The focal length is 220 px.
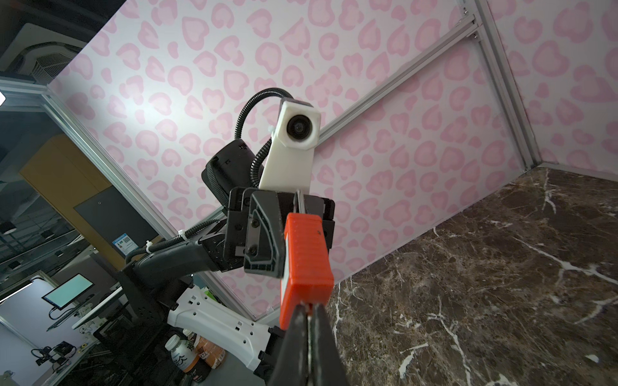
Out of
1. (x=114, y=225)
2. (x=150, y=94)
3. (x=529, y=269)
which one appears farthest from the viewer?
(x=114, y=225)

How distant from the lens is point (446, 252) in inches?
21.06

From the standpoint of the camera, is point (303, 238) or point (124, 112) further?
point (124, 112)

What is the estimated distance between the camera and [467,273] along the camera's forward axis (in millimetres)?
462

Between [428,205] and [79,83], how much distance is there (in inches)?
42.22

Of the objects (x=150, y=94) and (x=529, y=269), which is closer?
(x=529, y=269)

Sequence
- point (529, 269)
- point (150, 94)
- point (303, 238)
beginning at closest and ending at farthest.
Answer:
point (303, 238), point (529, 269), point (150, 94)

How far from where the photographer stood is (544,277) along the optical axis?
1.232ft

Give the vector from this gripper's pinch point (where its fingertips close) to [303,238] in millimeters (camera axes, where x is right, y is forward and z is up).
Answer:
(-1, 18, 29)

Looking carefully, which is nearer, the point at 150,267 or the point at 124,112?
the point at 150,267

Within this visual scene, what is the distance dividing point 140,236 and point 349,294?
0.743 meters

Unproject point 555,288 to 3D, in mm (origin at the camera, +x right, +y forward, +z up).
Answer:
(408, 355, -145)

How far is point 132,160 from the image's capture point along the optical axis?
659 millimetres

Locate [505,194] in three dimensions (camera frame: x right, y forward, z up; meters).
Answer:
(0.519, 0.565, -0.001)

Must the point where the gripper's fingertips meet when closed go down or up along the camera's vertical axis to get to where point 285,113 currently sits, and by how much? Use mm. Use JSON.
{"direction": "up", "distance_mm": 111}

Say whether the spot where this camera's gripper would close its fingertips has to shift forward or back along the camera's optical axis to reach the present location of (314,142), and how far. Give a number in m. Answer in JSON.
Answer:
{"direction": "forward", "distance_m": 0.093}

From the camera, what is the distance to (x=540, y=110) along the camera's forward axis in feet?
1.740

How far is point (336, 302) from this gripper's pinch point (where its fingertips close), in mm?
596

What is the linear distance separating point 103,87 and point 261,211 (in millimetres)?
754

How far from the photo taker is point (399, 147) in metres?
0.640

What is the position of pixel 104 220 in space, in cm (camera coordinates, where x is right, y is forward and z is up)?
(-69.6, 73.8, -8.4)

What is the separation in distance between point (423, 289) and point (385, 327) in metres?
0.119

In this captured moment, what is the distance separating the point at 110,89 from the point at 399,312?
0.932m

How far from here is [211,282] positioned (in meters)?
0.745

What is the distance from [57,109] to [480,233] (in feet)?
3.773

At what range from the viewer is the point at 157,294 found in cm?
39.4

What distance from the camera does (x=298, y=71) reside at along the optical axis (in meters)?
0.592
